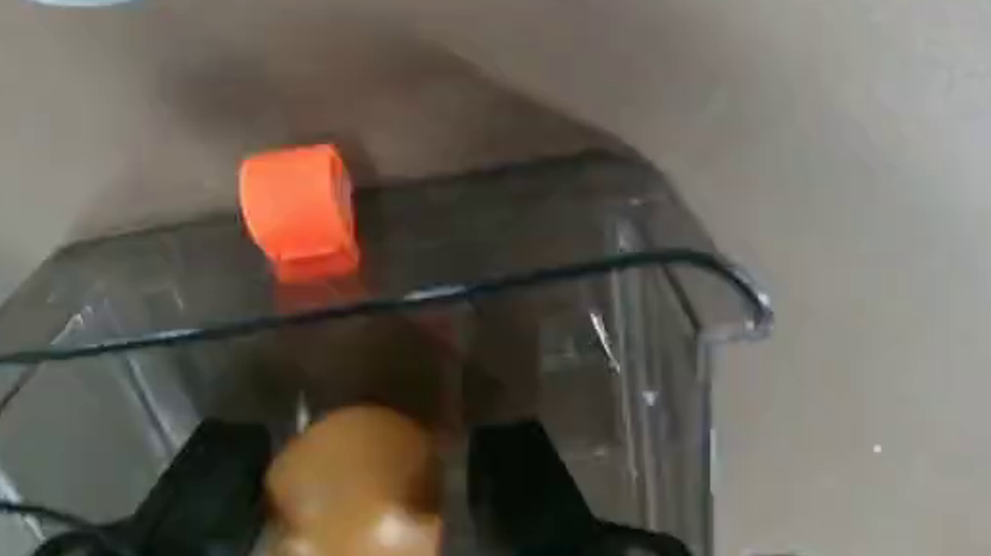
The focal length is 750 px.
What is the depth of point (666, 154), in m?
0.136
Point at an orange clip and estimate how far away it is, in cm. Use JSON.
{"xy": [297, 208], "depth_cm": 11.3}
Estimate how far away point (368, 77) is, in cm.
13.1
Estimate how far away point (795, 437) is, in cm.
17.0
